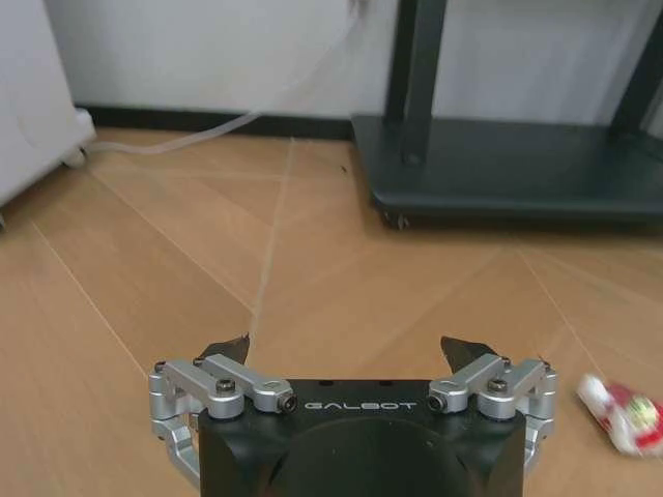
Estimate the distance that separates the spot at (x=30, y=223) and the spot at (x=75, y=357). Give it in centimeters.
approximately 33.1 cm

Depth to the spot at (x=75, y=357), please. Give it in centimeters.
approximately 44.1 cm

How far does the camera sit from the spot at (x=119, y=216), in centimeters?
approximately 68.0 cm

Quick one: how much further out is the spot at (x=154, y=105) than the spot at (x=49, y=470), in centimeters?
approximately 63.6 cm

Does the gap between the lens and the spot at (x=30, y=223) exceed 50 cm?
yes

Estimate how far from the lens the spot at (x=247, y=166) is. Give it in centimeters.
approximately 87.4 cm

distance from camera to the spot at (x=632, y=383), in centimeters?
approximately 45.4 cm

How far from the spot at (x=247, y=166) is the spot at (x=632, y=383), in centimeters?
approximately 74.5 cm

